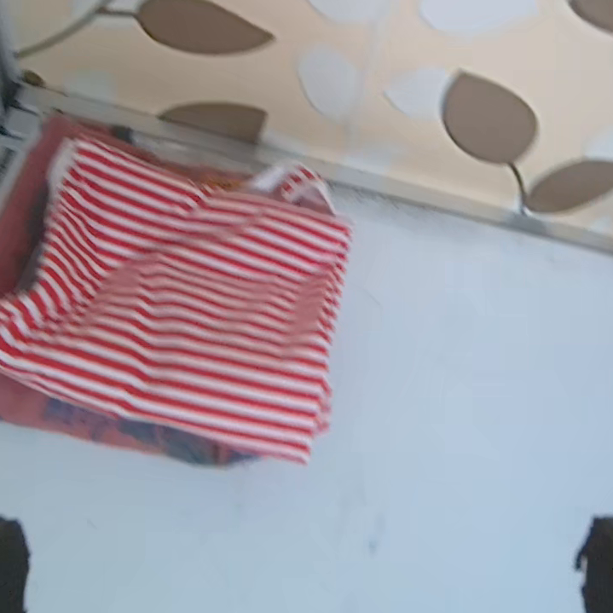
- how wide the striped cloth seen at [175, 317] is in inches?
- about 7.5 inches
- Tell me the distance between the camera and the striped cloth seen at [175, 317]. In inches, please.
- about 14.3 inches
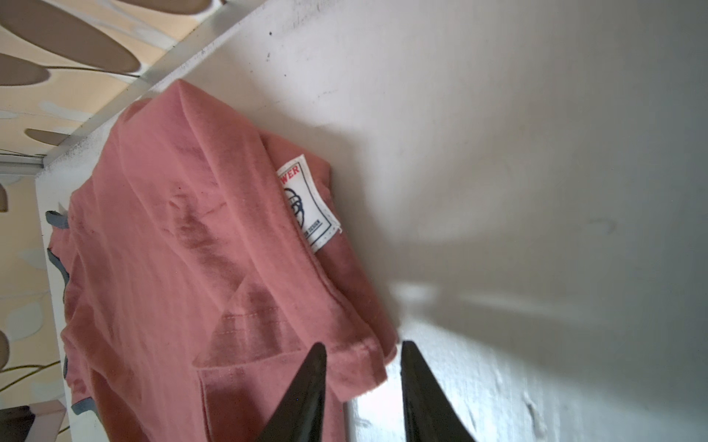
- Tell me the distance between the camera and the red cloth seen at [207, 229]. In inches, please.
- about 6.6 inches
